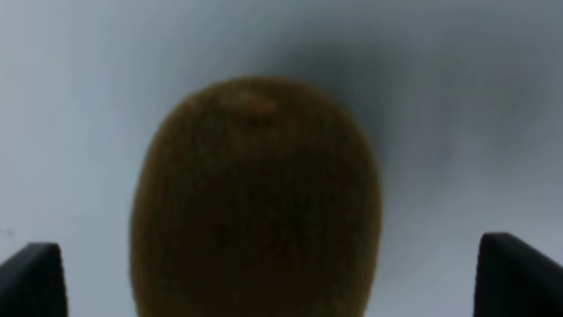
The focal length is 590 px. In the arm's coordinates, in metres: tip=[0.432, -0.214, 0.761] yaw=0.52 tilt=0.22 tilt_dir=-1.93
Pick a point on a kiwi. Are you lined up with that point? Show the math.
Kiwi: at (255, 214)
Spot straight below the gripper: (271, 270)
Error right in the picture ~ -0.003 m
Error up in the picture ~ 0.012 m
Picture right, in the arm's axes = (cos(yaw), sin(yaw)) = (cos(0.52), sin(0.52)) = (0.868, 0.497)
Picture up, in the arm's axes = (-sin(yaw), cos(yaw)) = (-0.497, 0.868)
Move = error right * picture right + error up * picture up = -0.003 * (0.868, 0.497) + 0.012 * (-0.497, 0.868) = (-0.009, 0.009) m
Goal = tip + move = (0.432, -0.214) + (-0.009, 0.009) = (0.423, -0.205) m
Distance to move = sqrt((-0.009)**2 + 0.009**2) = 0.013 m
Lined up (within 0.02 m)? 0.013 < 0.02, so yes
